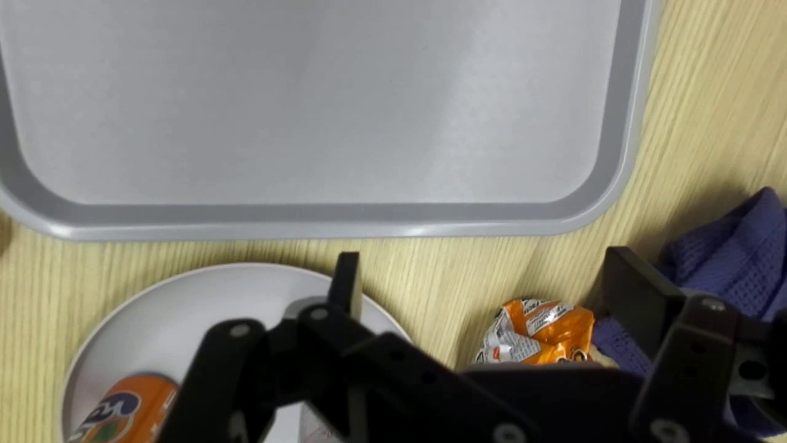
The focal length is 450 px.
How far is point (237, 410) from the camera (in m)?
0.084
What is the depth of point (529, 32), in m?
0.292
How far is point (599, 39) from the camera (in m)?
0.299
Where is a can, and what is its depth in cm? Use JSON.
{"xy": [126, 417], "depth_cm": 27.8}
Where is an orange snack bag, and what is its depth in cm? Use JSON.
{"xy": [539, 333], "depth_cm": 31.1}
